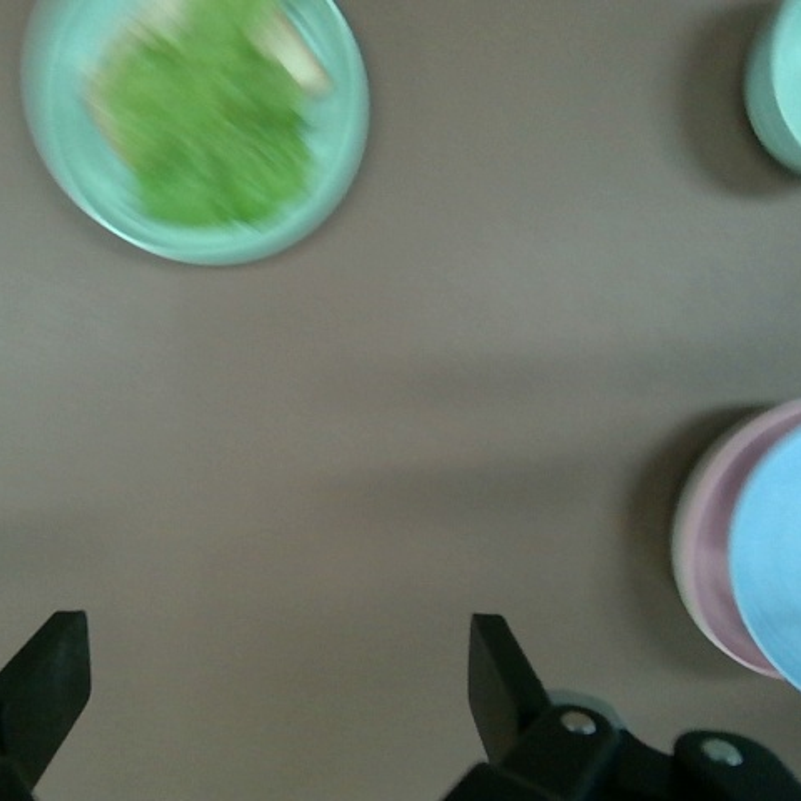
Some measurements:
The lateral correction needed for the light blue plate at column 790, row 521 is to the right.
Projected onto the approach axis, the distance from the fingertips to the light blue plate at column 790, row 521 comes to 10.4in.
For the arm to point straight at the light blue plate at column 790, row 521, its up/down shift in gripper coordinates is 1.5in down.
